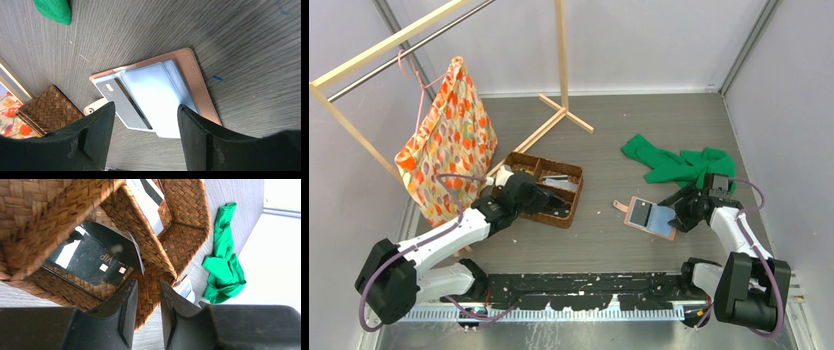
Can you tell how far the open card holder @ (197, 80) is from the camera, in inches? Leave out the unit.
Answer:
4.9
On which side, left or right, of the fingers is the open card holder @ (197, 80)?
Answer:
right
